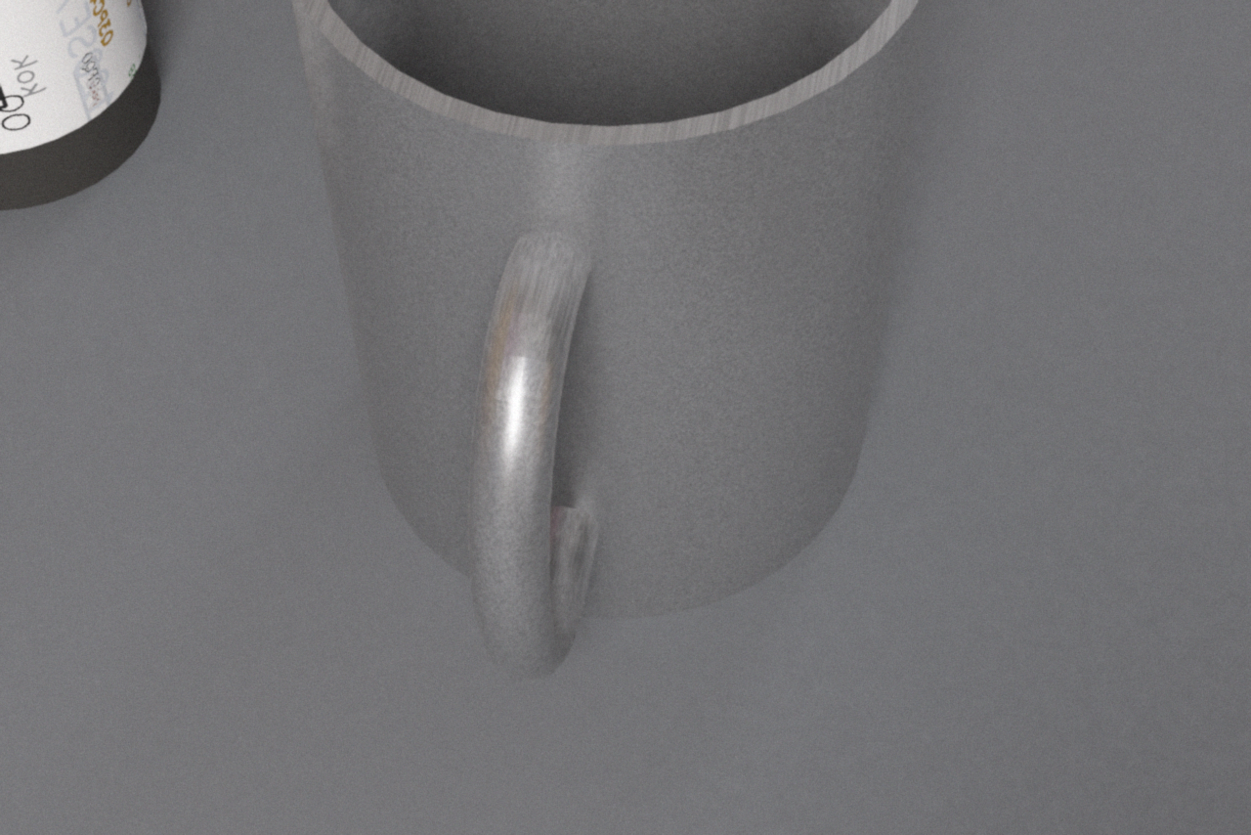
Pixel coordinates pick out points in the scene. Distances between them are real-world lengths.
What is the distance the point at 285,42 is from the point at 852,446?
148 mm

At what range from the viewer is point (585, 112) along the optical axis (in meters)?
0.35

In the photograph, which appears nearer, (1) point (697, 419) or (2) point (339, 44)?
(2) point (339, 44)

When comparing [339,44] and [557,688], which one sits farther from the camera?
[557,688]

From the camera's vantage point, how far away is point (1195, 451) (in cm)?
35.0

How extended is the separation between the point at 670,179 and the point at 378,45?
81 millimetres

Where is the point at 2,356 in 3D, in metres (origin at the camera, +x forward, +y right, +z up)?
(0.362, -0.108, 0.011)

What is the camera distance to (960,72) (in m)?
0.40

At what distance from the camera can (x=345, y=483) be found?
347 millimetres

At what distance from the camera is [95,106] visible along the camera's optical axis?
0.37 m

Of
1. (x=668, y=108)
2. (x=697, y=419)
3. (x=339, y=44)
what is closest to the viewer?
(x=339, y=44)

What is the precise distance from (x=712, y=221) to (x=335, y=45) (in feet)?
0.17

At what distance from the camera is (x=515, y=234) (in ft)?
0.84

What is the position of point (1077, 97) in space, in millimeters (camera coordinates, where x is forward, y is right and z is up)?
(396, 86, 61)

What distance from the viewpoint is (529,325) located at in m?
0.24

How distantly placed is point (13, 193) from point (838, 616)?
0.553ft

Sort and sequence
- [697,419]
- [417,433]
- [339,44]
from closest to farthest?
1. [339,44]
2. [697,419]
3. [417,433]

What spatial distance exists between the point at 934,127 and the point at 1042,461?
0.08 m

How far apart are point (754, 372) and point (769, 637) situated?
0.199 feet

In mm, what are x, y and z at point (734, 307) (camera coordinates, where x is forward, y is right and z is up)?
(271, 14, 14)

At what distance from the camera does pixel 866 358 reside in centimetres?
31.5

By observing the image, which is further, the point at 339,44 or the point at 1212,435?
the point at 1212,435

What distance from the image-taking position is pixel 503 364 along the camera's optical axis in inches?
9.60
